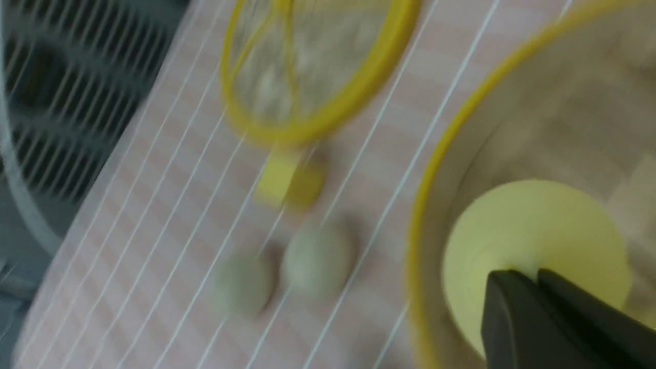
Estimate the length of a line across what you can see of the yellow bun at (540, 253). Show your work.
Actual span ≈ 4.1 cm
Edges: (445, 288), (615, 227)
Apparent span = √((615 − 445)² + (288 − 227)²) = 181 px
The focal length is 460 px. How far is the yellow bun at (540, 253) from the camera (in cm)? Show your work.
Depth = focal length × actual span / apparent span = 460 × 4.1 / 181 = 10.4 cm
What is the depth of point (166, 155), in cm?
53.1
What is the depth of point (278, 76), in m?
0.38
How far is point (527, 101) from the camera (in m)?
0.23
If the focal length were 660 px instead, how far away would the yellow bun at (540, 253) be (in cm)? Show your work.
Depth = focal length × actual span / apparent span = 660 × 4.1 / 181 = 15.0 cm
